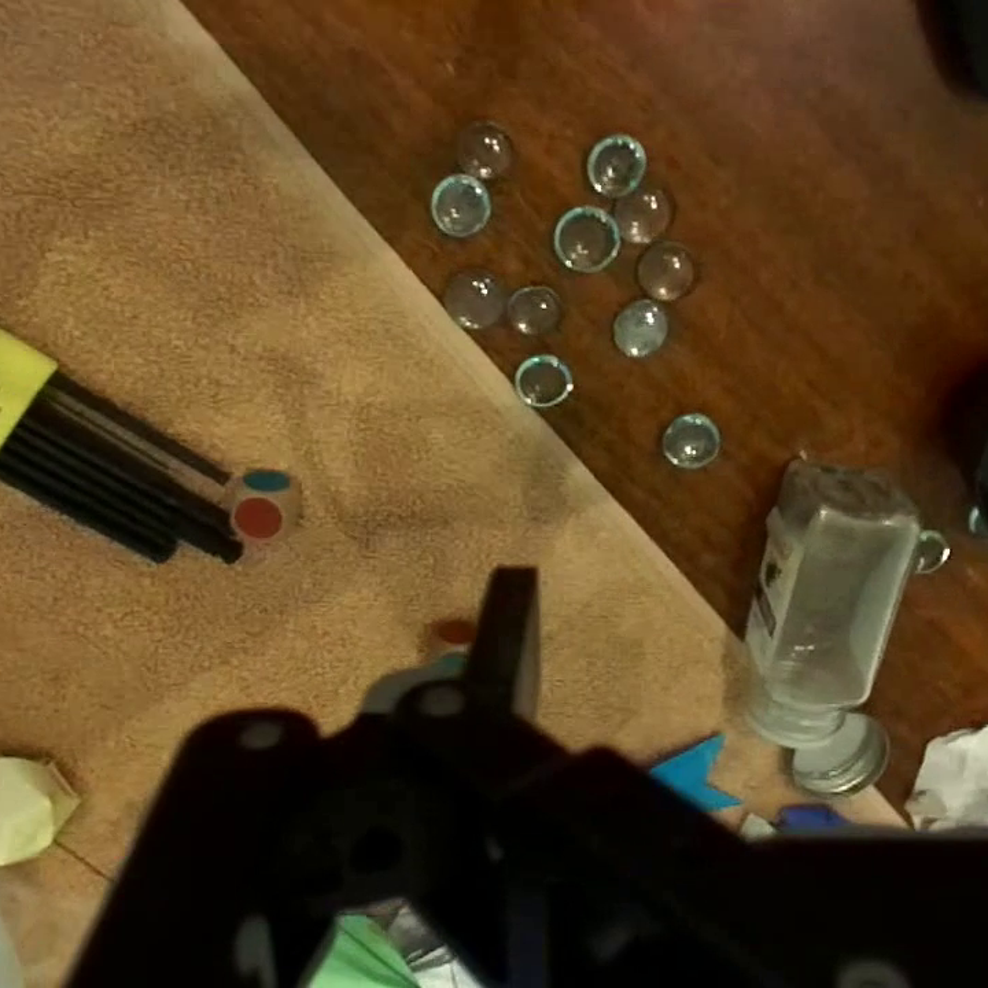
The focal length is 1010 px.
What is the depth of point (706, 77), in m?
0.311
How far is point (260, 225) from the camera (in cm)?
31.6
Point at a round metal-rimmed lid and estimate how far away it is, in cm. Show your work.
Position in the image: (836, 766)
Opposite edges: (800, 788), (884, 732)
Apparent span = sqrt((884 - 800)**2 + (788 - 732)**2) = 101 px
True span ~ 4.3 cm
Distance from the camera = focal length * true span / apparent span = 1010 * 4.3 / 101 = 43.0 cm
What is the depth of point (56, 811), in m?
0.379
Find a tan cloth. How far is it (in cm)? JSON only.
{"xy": [147, 231], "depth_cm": 31.3}
